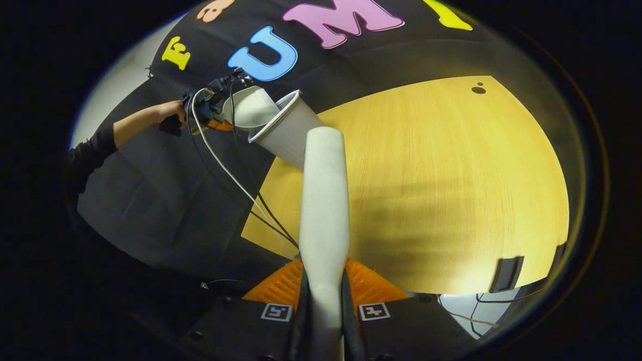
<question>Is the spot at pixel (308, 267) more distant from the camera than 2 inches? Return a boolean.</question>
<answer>True</answer>
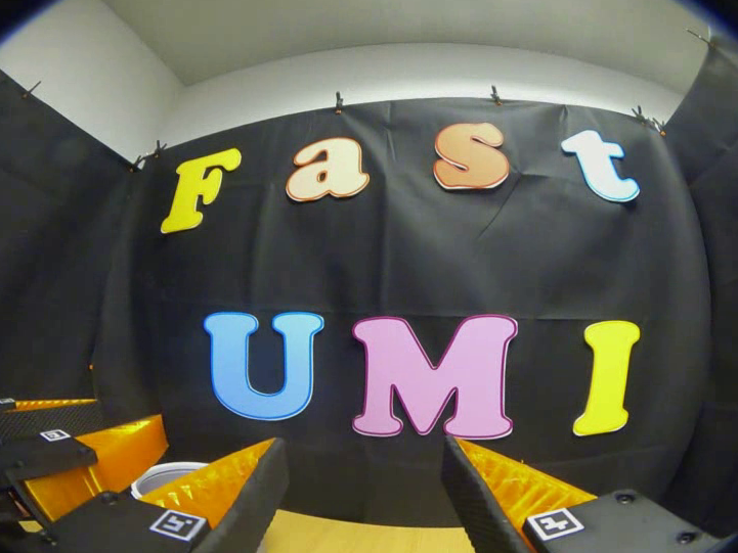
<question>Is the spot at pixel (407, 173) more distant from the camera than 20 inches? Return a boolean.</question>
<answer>True</answer>
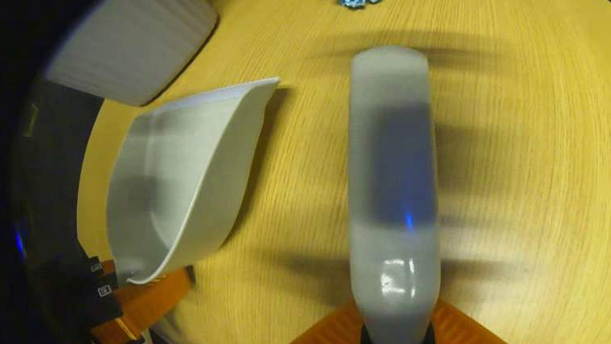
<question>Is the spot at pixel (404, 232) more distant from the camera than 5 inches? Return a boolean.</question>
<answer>False</answer>
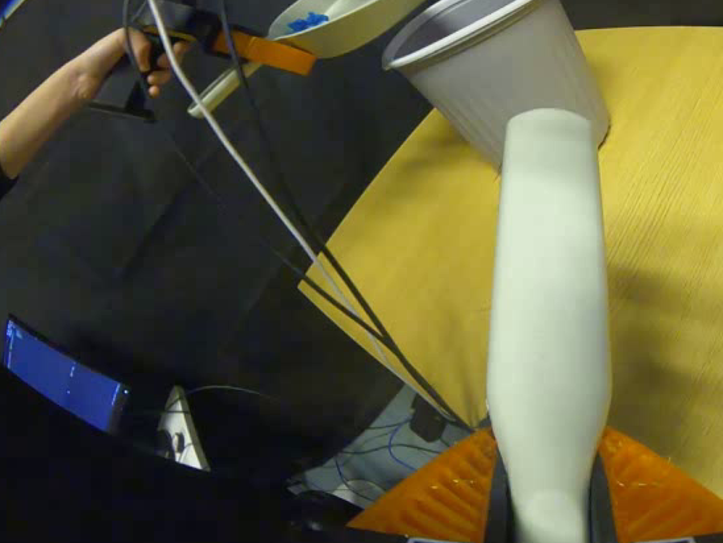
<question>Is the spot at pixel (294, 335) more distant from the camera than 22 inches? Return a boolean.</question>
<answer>True</answer>
